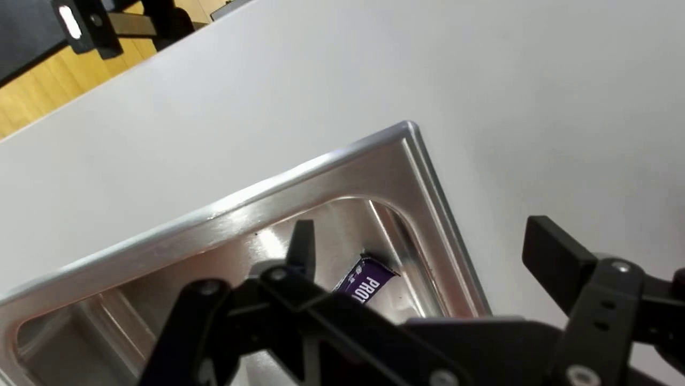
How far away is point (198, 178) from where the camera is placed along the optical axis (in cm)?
29.8

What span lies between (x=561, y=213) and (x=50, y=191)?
1.291 ft

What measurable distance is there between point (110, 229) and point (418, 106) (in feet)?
0.866

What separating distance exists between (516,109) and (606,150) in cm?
6.8

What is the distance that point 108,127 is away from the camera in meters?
0.289

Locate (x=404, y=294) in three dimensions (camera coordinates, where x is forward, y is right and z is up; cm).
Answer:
(32.4, 4.8, -8.3)

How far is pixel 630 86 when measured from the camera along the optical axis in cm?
24.8

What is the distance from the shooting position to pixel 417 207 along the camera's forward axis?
0.283 meters

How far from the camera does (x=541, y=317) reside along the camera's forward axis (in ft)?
1.053

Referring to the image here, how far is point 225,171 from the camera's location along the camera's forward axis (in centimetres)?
29.4

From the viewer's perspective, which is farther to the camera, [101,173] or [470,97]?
[101,173]

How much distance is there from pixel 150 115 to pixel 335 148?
0.136m

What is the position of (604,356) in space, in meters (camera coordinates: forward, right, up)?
(0.076, 0.050, -0.031)

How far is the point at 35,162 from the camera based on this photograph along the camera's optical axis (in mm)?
305

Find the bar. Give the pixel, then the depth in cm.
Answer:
[370,278], 31.6 cm

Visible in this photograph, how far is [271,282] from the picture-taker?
113 mm

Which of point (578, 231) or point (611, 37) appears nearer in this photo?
point (611, 37)

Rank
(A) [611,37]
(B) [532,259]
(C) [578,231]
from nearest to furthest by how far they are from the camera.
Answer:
(B) [532,259] < (A) [611,37] < (C) [578,231]
